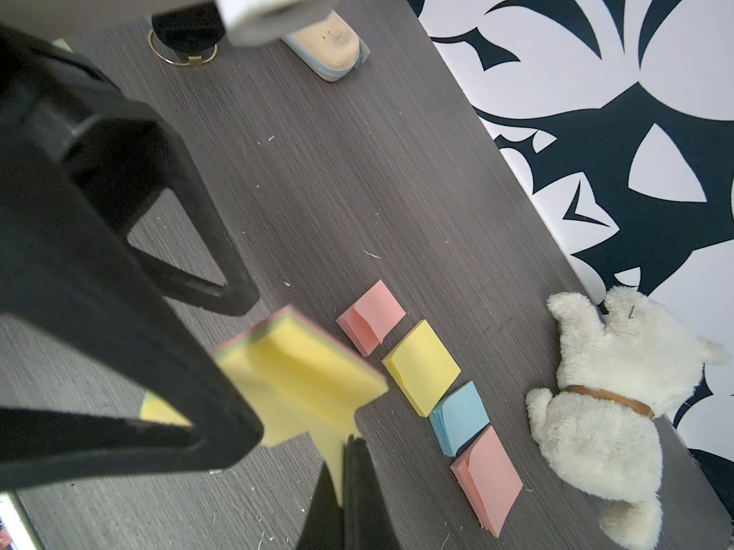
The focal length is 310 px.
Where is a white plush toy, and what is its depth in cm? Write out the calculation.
Pixel: (631, 365)
Opposite edges: (577, 487), (649, 299)
Size in the image = √((649 − 577)² + (487 − 299)²) = 201 px
Physical size ≈ 22.5 cm
Distance = focal length × physical size / size in the image = 310 × 22.5 / 201 = 34.7 cm
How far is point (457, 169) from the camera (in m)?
0.488
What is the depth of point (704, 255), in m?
0.427
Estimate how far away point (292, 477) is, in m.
0.298
